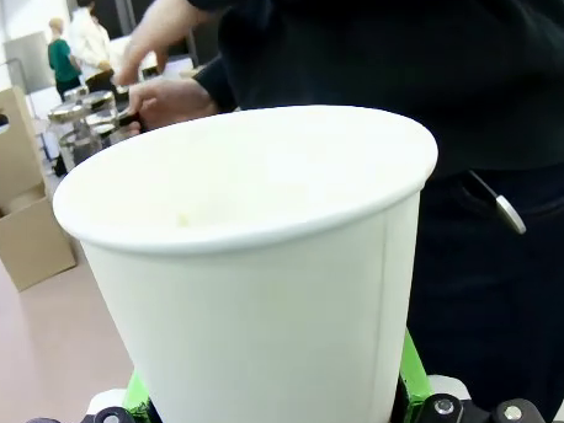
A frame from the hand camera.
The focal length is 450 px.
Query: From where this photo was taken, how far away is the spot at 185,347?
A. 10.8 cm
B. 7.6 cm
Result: B
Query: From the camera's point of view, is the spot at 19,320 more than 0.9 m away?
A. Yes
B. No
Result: B
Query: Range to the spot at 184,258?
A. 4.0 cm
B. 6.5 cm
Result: B
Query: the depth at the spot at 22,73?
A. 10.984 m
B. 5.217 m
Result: B
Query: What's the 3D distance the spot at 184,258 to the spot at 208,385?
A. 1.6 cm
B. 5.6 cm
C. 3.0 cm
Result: C
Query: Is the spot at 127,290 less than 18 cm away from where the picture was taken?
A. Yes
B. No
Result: A
